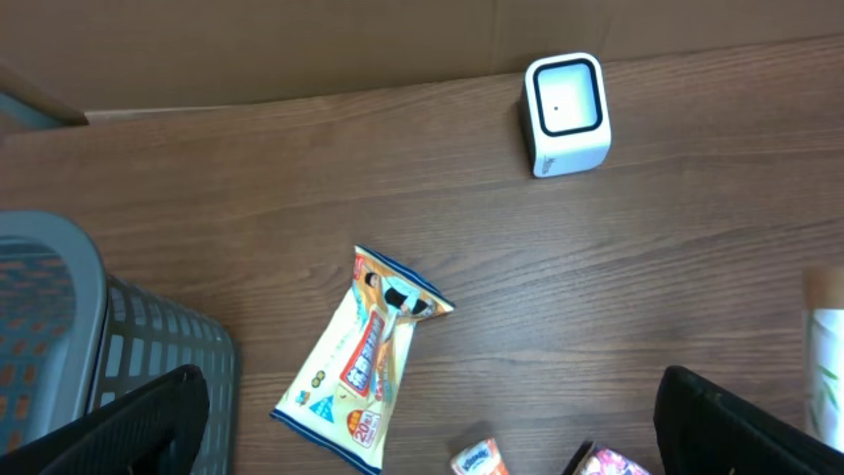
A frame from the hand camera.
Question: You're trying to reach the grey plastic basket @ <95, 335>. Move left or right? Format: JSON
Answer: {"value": "left"}

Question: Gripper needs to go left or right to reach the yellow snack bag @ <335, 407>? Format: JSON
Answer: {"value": "left"}

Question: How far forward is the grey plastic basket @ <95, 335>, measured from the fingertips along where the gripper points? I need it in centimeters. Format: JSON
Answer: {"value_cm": 13}

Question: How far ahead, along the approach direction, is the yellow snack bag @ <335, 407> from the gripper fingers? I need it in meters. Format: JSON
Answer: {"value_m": 0.26}

